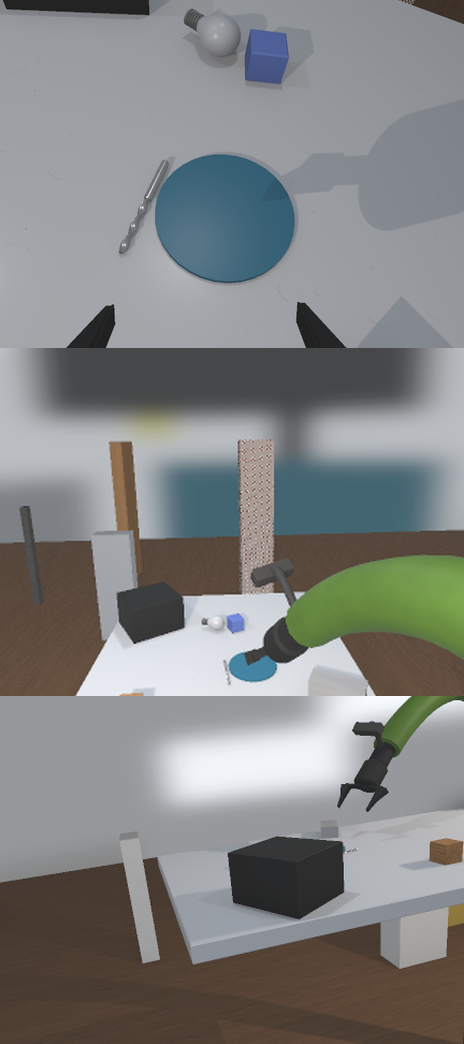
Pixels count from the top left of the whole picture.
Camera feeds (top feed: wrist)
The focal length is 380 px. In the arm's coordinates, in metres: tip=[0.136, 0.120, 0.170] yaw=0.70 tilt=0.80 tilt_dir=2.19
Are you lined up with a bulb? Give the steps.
Bulb: at (215, 32)
Spot straight below the gripper: (194, 345)
Error right in the picture ≈ 0.009 m
Error up in the picture ≈ 0.257 m
Picture right, in the arm's axes = (cos(yaw), sin(yaw)) = (cos(0.70), sin(0.70)) = (0.765, 0.644)
Picture up, in the arm's axes = (-sin(yaw), cos(yaw)) = (-0.644, 0.765)
Move = error right · picture right + error up · picture up = 0.009 · (0.765, 0.644) + 0.257 · (-0.644, 0.765) = (-0.159, 0.202) m
Goal = tip + move = (0.136, 0.120) + (-0.159, 0.202) = (-0.023, 0.322) m
Length of the move = √((-0.159)² + 0.202²) = 0.257 m
Lined up (within 0.02 m)? 0.257 ≥ 0.02, so no
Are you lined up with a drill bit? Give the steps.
Drill bit: at (143, 205)
Spot straight below the gripper: (194, 345)
Error right in the picture ≈ -0.040 m
Error up in the picture ≈ 0.092 m
Picture right, in the arm's axes = (cos(yaw), sin(yaw)) = (cos(0.70), sin(0.70)) = (0.765, 0.644)
Picture up, in the arm's axes = (-sin(yaw), cos(yaw)) = (-0.644, 0.765)
Move = error right · picture right + error up · picture up = -0.040 · (0.765, 0.644) + 0.092 · (-0.644, 0.765) = (-0.090, 0.045) m
Goal = tip + move = (0.136, 0.120) + (-0.090, 0.045) = (0.046, 0.165) m
Length of the move = √((-0.090)² + 0.045²) = 0.101 m
Lined up (within 0.02 m)? 0.101 ≥ 0.02, so no
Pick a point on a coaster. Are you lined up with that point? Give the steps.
Coaster: at (224, 218)
Spot straight below the gripper: (194, 345)
Error right in the picture ≈ 0.018 m
Error up in the picture ≈ 0.084 m
Picture right, in the arm's axes = (cos(yaw), sin(yaw)) = (cos(0.70), sin(0.70)) = (0.765, 0.644)
Picture up, in the arm's axes = (-sin(yaw), cos(yaw)) = (-0.644, 0.765)
Move = error right · picture right + error up · picture up = 0.018 · (0.765, 0.644) + 0.084 · (-0.644, 0.765) = (-0.040, 0.076) m
Goal = tip + move = (0.136, 0.120) + (-0.040, 0.076) = (0.096, 0.196) m
Length of the move = √((-0.040)² + 0.076²) = 0.086 m
Lined up (within 0.02 m)? 0.086 ≥ 0.02, so no
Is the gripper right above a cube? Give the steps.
Cube: at (266, 57)
Spot straight below the gripper: (194, 345)
Error right in the picture ≈ 0.054 m
Error up in the picture ≈ 0.232 m
Picture right, in the arm's axes = (cos(yaw), sin(yaw)) = (cos(0.70), sin(0.70)) = (0.765, 0.644)
Picture up, in the arm's axes = (-sin(yaw), cos(yaw)) = (-0.644, 0.765)
Move = error right · picture right + error up · picture up = 0.054 · (0.765, 0.644) + 0.232 · (-0.644, 0.765) = (-0.108, 0.212) m
Goal = tip + move = (0.136, 0.120) + (-0.108, 0.212) = (0.028, 0.332) m
Length of the move = √((-0.108)² + 0.212²) = 0.238 m
Lined up (within 0.02 m)? 0.238 ≥ 0.02, so no
